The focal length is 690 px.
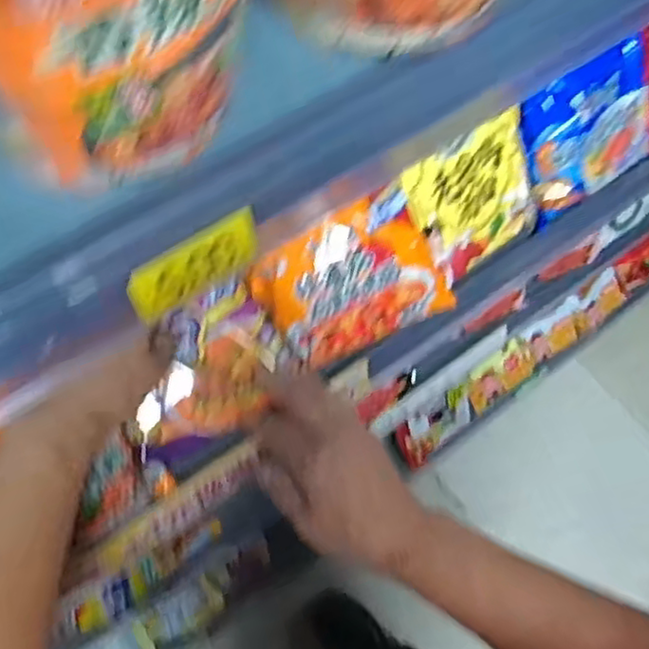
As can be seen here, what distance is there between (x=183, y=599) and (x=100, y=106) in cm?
110.4

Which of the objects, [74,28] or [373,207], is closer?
[74,28]

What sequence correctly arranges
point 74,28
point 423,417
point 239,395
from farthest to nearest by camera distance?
point 423,417 > point 239,395 > point 74,28

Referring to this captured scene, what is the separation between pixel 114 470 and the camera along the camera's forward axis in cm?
48.9

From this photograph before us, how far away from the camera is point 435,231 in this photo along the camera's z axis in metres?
0.594

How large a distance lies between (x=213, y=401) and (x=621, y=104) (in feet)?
1.500

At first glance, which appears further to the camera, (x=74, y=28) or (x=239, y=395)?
(x=239, y=395)

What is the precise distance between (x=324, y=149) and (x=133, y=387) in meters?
0.218

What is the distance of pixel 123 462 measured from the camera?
1.625 ft

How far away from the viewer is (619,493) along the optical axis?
5.381 ft

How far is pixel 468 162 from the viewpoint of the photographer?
1.932ft

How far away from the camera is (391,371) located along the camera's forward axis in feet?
2.867

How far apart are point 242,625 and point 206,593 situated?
0.235 metres

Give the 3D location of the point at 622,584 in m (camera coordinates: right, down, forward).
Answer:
(0.660, 0.571, 1.642)

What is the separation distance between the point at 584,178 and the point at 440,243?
6.60 inches

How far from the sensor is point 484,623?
41.8cm

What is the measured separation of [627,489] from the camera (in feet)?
5.354

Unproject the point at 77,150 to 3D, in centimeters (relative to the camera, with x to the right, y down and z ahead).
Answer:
(-7.8, -5.5, 21.0)

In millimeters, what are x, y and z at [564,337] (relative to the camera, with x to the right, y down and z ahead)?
(486, 20, 1453)

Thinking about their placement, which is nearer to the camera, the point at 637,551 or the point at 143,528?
the point at 143,528

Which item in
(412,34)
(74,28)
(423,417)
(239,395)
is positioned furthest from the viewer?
(423,417)

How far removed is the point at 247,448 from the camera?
0.571 metres

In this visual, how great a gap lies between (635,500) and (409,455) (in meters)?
0.647
